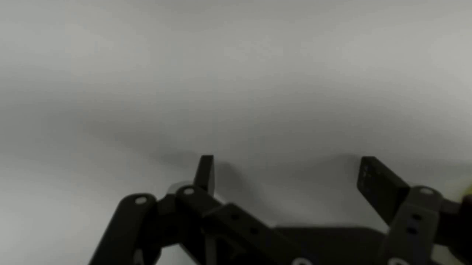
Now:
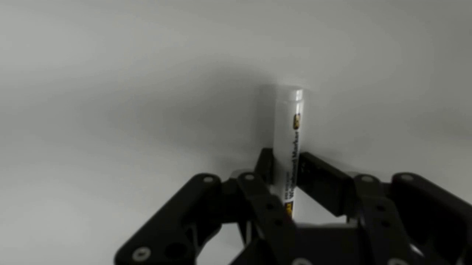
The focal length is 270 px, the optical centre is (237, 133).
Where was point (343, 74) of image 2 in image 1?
hidden
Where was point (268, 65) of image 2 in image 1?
hidden
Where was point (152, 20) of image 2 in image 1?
[91, 171]
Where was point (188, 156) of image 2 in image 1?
out of view
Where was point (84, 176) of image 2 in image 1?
out of view
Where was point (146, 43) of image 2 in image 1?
[83, 189]
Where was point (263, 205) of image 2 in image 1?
on the gripper
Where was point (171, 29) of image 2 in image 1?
[107, 180]
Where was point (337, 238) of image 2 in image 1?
on the gripper
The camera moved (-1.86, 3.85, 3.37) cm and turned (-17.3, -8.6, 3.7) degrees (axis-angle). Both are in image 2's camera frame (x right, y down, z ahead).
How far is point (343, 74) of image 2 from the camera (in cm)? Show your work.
Same point in image 1: hidden, so can't triangulate
Estimated depth ≈ 14.7 cm
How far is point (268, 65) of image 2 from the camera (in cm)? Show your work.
Same point in image 1: hidden, so can't triangulate
Estimated depth ≈ 15.1 cm
